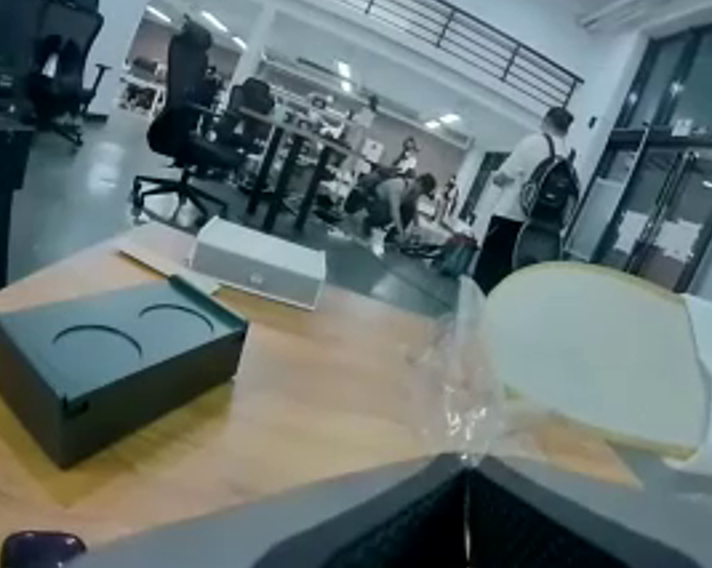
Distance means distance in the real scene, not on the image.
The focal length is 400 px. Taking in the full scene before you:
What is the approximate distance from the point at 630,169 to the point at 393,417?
5.561 metres

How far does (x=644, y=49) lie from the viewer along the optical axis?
4.546 m

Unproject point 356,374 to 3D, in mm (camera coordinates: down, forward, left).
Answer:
(147, 655, 2)

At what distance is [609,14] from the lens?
15.418 feet

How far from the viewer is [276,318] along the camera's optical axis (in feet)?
2.416

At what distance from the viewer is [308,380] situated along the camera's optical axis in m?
0.600

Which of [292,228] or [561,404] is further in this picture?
[292,228]

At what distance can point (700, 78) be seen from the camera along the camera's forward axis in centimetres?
353.0

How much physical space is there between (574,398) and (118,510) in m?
0.369

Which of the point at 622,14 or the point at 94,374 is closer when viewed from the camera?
the point at 94,374

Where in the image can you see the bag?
(468, 374)

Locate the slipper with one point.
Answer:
(676, 374)

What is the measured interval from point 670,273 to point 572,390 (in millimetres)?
4644

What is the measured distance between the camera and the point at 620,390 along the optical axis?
204 mm

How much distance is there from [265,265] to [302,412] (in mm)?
328

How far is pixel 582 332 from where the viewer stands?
0.222 m

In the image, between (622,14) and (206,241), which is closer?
(206,241)

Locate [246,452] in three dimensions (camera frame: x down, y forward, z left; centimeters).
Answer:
(17.9, 42.9, 12.1)

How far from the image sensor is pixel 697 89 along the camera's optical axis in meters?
3.555
